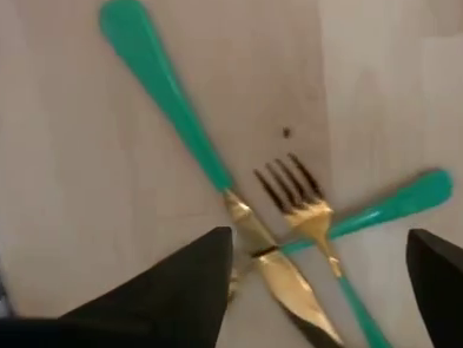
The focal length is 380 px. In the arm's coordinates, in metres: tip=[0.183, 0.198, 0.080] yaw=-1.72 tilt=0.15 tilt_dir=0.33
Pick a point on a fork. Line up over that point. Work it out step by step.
Fork: at (305, 209)
Where the gripper would land: (318, 174)
Gap right in the image ~ -0.005 m
Gap up in the image ~ -0.018 m
Image right, in the arm's axes = (cos(yaw), sin(yaw)) = (cos(-1.72), sin(-1.72)) = (-0.149, -0.989)
Image up, in the arm's axes = (-sin(yaw), cos(yaw)) = (0.989, -0.149)
Move = gap right * image right + gap up * image up = -0.005 * (-0.149, -0.989) + (-0.018) * (0.989, -0.149) = (-0.017, 0.008) m
New position = tip + move = (0.183, 0.198) + (-0.017, 0.008) = (0.166, 0.206) m
Distance to move = sqrt((-0.017)**2 + 0.008**2) = 0.019 m
Lined up before moving (within 0.02 m)? 0.019 < 0.02, so yes
